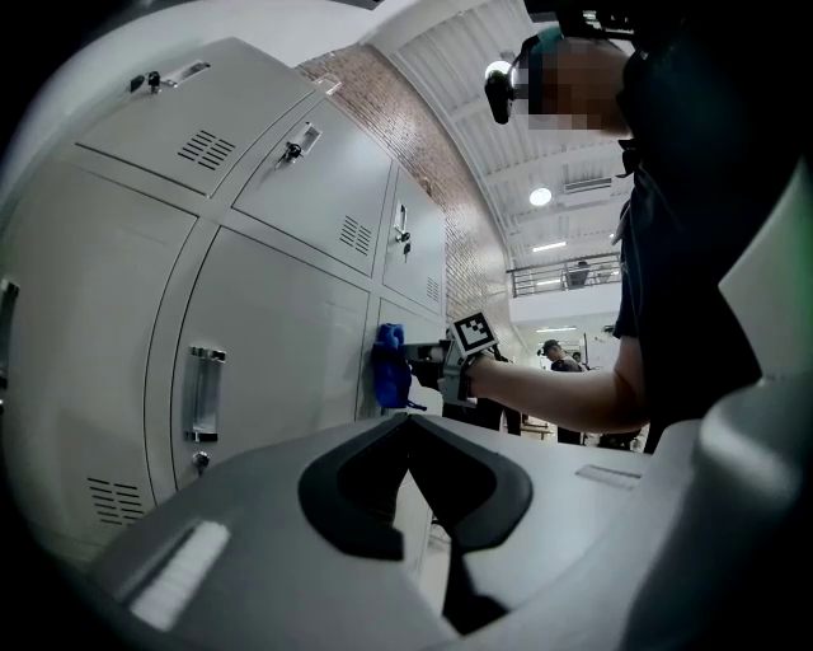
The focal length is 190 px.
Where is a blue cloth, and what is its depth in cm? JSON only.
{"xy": [389, 370], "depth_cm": 34.1}
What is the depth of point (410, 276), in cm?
48.4
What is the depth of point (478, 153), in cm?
320.6
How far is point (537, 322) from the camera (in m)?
4.76
